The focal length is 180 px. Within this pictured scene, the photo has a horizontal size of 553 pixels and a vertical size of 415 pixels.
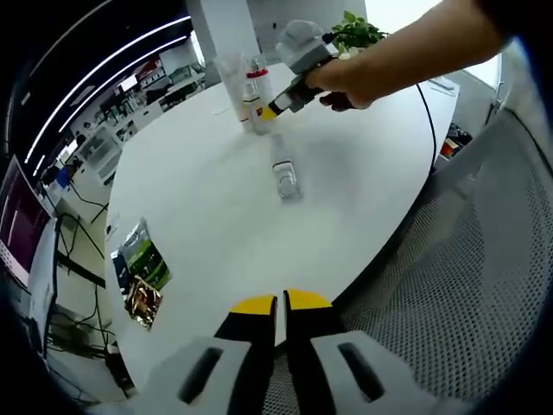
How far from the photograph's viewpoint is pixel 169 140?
478mm

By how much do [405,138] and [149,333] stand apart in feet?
1.78

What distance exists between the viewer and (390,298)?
14.5 cm

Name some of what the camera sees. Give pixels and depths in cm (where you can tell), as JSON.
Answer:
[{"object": "potted plant", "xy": [353, 34]}, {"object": "standing group", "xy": [248, 93], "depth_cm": 29.2}, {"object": "clear bottle", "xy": [284, 177]}, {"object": "grey mesh chair", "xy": [458, 286]}]

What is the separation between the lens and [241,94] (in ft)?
0.96

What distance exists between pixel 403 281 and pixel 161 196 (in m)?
0.41

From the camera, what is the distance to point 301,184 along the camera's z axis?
254mm

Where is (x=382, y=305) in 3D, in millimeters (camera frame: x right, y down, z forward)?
(104, 100, 144)

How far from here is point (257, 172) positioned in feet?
0.94

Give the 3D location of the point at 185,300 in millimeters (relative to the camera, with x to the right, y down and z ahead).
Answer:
(-115, 113, 180)

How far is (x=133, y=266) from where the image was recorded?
215 mm

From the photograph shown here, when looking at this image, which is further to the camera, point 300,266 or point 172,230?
point 172,230

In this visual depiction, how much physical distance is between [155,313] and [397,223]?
1.093ft

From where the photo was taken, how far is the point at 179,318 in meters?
0.17

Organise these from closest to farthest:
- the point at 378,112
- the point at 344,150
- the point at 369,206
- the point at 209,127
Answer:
the point at 369,206 < the point at 344,150 < the point at 378,112 < the point at 209,127

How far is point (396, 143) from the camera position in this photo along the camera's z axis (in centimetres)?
27.7

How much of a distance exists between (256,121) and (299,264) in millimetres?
284

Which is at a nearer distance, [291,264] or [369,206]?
[291,264]
